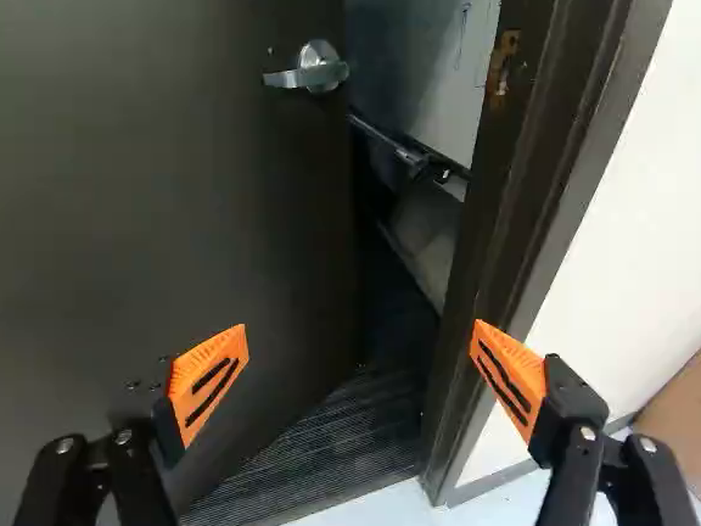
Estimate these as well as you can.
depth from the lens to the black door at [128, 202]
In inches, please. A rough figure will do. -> 17 in
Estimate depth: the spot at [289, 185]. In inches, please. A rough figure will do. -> 24 in
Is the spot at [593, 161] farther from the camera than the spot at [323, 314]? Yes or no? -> no
